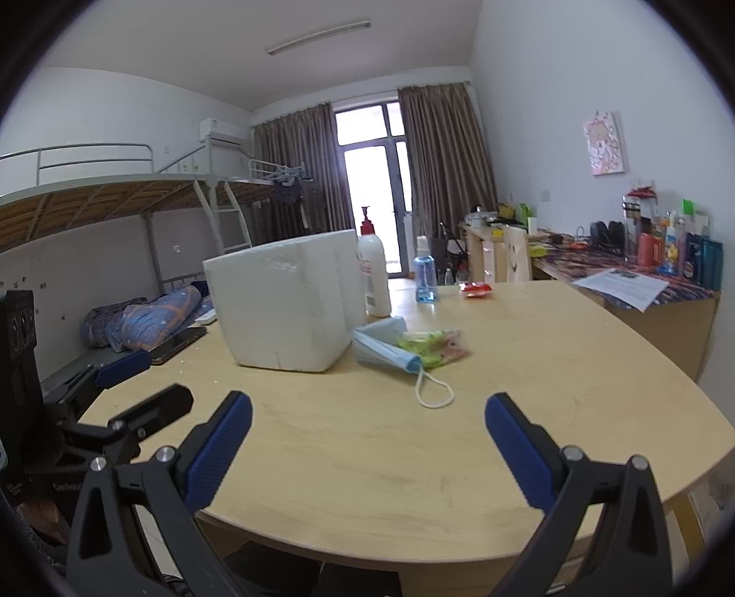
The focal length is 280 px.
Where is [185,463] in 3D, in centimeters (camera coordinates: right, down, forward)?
(-5.4, 4.4, 6.1)

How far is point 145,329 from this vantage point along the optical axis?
116.9 centimetres

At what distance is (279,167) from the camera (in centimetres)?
289.5

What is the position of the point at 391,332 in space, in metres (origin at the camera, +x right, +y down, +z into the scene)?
(0.031, 0.026, 0.378)

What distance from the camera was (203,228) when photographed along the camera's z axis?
290.1 cm

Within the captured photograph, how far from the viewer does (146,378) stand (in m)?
0.372

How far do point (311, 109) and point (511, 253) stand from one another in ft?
12.583

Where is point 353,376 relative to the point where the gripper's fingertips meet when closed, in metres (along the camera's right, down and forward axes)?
(-0.019, 0.040, 0.202)

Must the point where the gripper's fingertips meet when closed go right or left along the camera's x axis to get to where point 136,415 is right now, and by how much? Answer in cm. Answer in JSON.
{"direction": "left", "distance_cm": 11.7}

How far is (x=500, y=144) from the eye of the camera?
2.522 meters

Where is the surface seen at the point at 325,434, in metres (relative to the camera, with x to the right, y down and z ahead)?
(-0.038, 0.110, 0.239)

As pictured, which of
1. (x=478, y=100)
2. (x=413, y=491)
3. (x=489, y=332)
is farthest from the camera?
(x=478, y=100)

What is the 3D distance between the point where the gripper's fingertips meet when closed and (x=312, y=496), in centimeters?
11.4

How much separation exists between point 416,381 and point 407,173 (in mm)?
3860

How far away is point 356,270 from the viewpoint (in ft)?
1.442

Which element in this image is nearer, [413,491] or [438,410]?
[413,491]

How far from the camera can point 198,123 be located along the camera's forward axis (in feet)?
8.230

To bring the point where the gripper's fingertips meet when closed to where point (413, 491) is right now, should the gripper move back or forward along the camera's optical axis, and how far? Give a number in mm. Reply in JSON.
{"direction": "forward", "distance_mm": 38}

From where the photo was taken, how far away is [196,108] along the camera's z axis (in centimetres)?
241.1

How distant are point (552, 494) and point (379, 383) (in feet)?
0.847

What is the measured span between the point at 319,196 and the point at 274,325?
3759mm

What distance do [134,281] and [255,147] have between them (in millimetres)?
2895

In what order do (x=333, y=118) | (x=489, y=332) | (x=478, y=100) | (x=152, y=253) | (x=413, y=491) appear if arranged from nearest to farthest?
(x=413, y=491) < (x=489, y=332) < (x=152, y=253) < (x=478, y=100) < (x=333, y=118)

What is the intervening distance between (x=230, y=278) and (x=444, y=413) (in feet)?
0.981

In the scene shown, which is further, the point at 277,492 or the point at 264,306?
the point at 264,306

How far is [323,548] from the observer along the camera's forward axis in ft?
0.421

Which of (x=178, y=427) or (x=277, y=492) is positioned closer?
(x=277, y=492)
